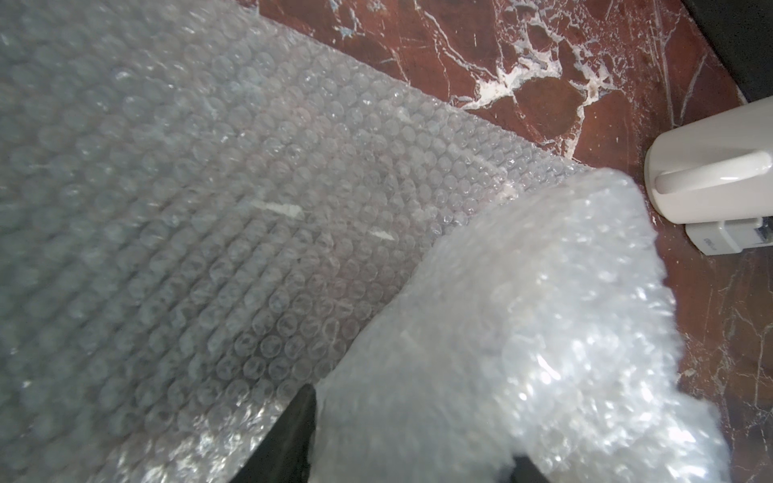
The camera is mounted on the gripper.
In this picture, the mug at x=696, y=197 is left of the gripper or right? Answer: From the hand's current position, the mug at x=696, y=197 is to the right.
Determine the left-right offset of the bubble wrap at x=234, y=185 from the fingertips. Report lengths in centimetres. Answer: The side-to-side move that centers the gripper on the bubble wrap at x=234, y=185 is 6.8 centimetres left.
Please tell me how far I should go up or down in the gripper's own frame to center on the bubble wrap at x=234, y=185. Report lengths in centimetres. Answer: In the tool frame, the vertical correction needed to align with the bubble wrap at x=234, y=185 is 5.3 centimetres up.
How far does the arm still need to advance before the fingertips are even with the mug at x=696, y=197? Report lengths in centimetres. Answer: In the pointing direction, the distance still to close between the jaws and the mug at x=696, y=197 is 15.0 centimetres.
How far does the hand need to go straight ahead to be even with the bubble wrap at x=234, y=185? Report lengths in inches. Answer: The fingertips would draw even with the bubble wrap at x=234, y=185 after a forward move of 2.3 inches.
